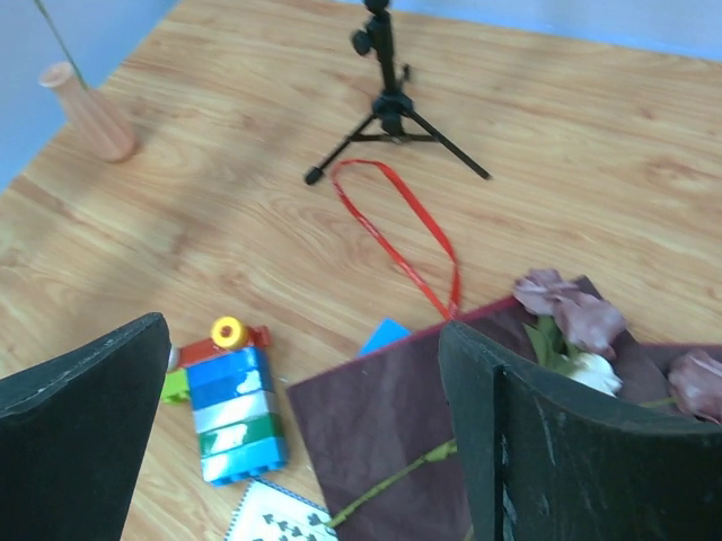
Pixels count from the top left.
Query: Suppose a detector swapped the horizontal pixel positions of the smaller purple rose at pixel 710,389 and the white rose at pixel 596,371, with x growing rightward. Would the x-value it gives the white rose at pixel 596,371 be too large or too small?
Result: too large
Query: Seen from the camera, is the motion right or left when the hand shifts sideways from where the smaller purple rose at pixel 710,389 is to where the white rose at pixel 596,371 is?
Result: left
